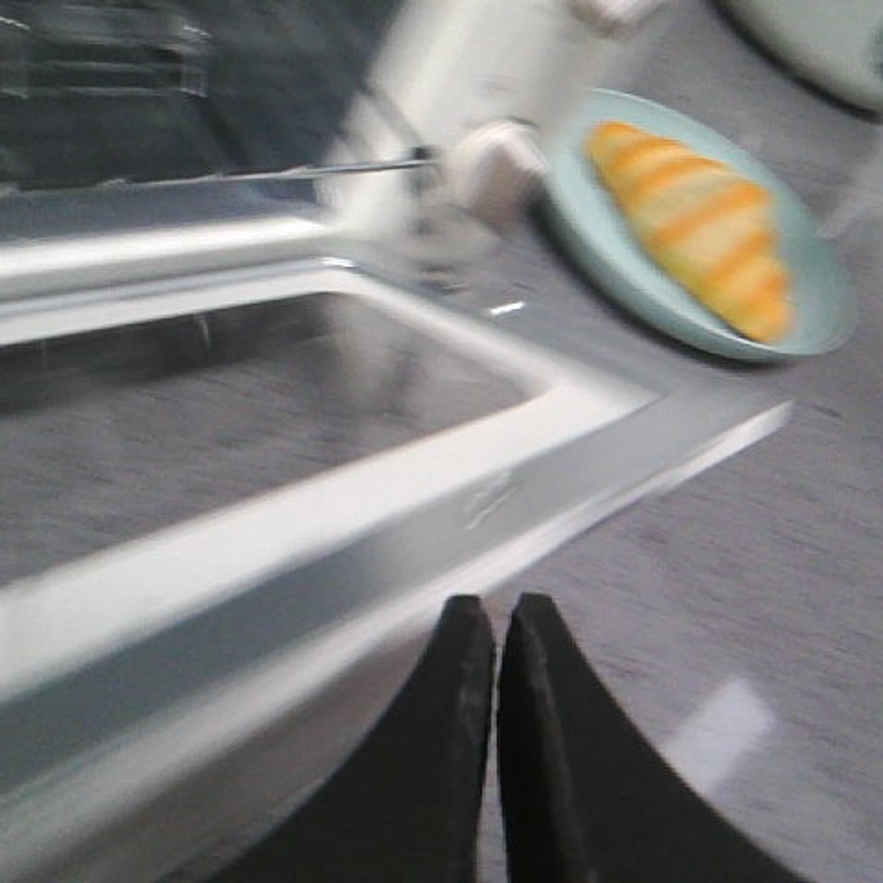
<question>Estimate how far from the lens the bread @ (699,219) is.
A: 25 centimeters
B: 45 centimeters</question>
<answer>B</answer>
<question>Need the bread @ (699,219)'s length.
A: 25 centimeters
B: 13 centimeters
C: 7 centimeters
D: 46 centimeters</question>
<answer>B</answer>
